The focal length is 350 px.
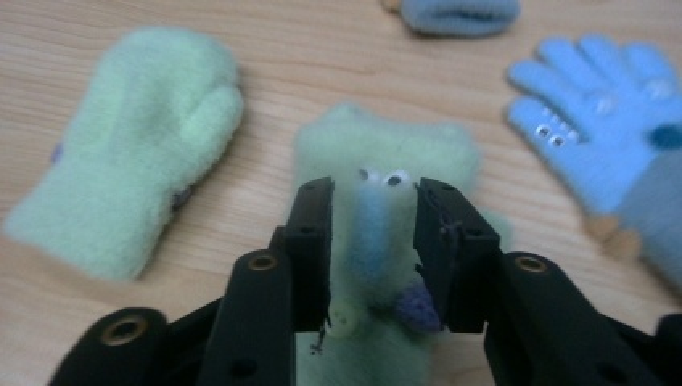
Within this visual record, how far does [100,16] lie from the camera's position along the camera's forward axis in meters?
0.211

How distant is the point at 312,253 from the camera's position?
0.234 feet

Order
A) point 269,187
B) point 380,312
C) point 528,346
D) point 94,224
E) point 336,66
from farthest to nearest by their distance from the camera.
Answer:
point 336,66, point 269,187, point 94,224, point 380,312, point 528,346

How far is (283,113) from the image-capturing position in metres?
0.170

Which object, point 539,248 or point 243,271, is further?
point 539,248

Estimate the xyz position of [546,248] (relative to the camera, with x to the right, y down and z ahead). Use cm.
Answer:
(7.9, 2.2, 13.4)

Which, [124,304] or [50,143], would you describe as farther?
[50,143]

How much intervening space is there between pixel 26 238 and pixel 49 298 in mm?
24

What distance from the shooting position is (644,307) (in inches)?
4.86

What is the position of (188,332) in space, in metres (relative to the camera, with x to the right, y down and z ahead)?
(-0.026, 0.024, 0.060)

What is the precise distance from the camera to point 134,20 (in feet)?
0.684

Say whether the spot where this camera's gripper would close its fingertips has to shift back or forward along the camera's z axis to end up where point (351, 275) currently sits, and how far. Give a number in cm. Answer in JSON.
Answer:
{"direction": "back", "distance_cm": 1.8}

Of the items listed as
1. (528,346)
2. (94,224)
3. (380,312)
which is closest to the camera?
(528,346)

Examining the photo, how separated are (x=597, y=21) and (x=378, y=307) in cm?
21.0

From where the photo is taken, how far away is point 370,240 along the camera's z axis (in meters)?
0.096

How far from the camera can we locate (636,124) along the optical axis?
14.6 cm

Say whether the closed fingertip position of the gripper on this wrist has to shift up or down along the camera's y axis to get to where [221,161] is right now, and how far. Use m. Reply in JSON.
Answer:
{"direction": "up", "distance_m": 0.020}

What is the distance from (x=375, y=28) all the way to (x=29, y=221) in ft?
0.601

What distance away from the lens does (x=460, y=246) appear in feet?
0.233

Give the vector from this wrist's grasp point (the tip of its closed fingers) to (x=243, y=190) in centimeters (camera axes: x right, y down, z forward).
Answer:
(-5.0, -0.7, 3.8)

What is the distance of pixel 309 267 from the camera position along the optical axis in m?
0.072

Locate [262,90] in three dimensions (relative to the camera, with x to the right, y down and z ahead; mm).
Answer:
(-39, -52, 177)

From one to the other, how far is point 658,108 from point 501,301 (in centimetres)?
14.7

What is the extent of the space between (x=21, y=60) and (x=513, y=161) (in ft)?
0.865

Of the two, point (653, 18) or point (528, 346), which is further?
point (653, 18)

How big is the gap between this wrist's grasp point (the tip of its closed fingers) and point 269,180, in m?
0.057

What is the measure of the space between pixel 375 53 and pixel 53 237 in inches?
6.45
